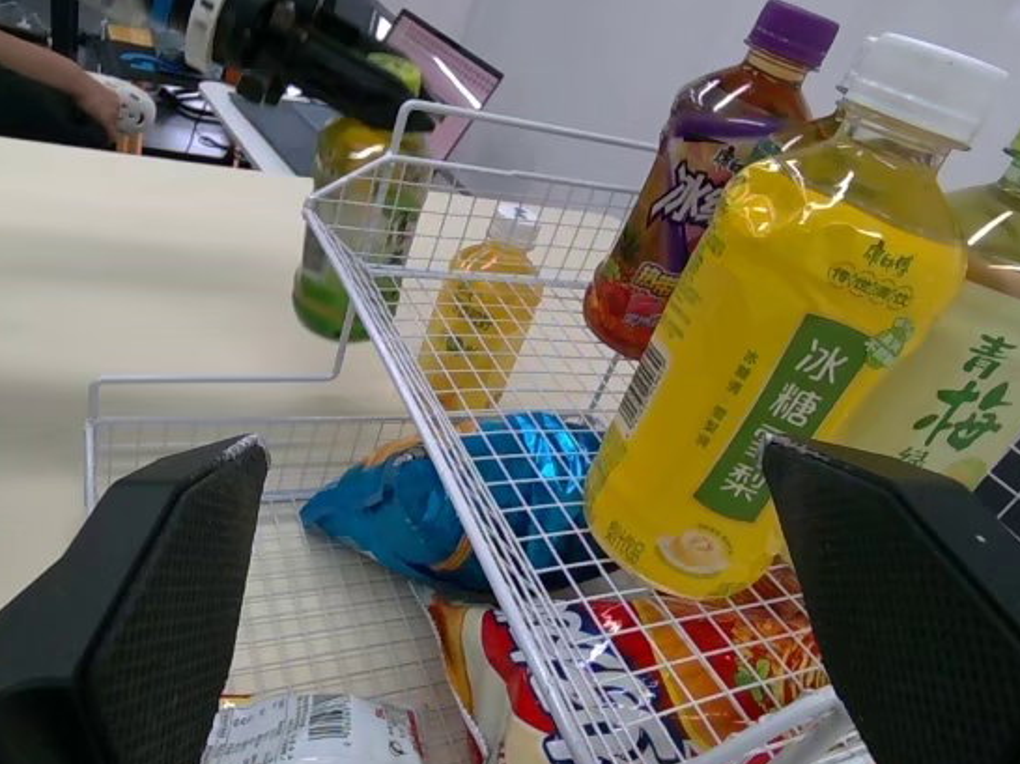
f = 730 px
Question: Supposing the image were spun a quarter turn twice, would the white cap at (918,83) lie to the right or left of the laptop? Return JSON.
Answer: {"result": "left"}

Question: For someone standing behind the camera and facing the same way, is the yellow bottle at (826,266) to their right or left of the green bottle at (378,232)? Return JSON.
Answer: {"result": "right"}

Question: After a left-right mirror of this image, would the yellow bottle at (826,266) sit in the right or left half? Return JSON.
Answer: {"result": "left"}

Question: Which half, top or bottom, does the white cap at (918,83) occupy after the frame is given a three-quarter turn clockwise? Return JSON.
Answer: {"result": "top"}

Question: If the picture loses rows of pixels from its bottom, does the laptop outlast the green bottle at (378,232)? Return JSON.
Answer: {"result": "yes"}

